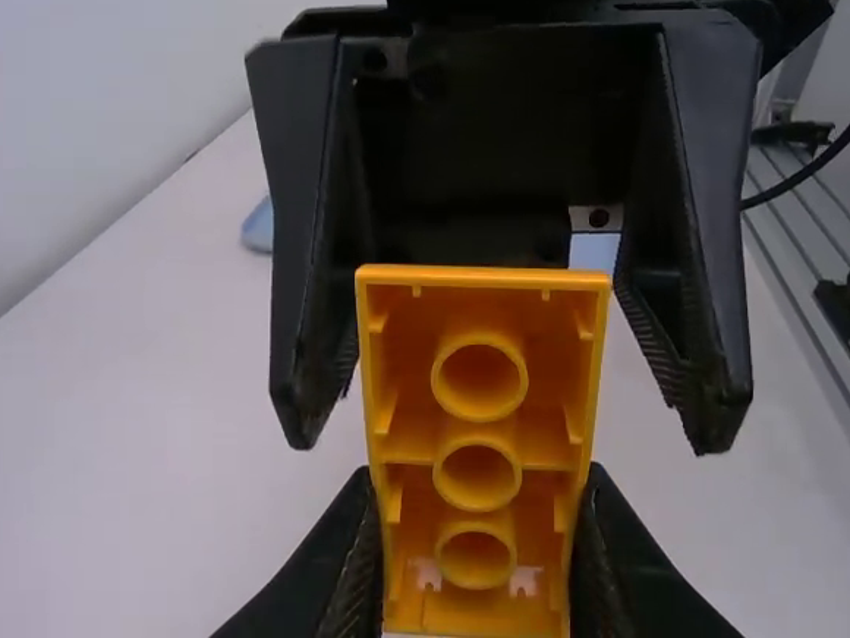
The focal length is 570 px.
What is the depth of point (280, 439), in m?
0.38
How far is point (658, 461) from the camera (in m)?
0.39
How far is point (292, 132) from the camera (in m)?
0.10
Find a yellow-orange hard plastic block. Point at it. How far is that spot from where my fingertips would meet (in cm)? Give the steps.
Where the fingertips would meet: at (463, 499), depth: about 9.5 cm
Yellow-orange hard plastic block: at (482, 358), depth: about 8.4 cm
Forward = object depth - fingertip depth = 8.4 - 9.5 = -1.1 cm
Right of the fingertips: about 0.3 cm
Down from the fingertips: about -2.5 cm
Straight-line distance = sqrt(forward^2 + right^2 + down^2) = sqrt((-1.1)^2 + 0.3^2 + (-2.5)^2) = 2.7 cm
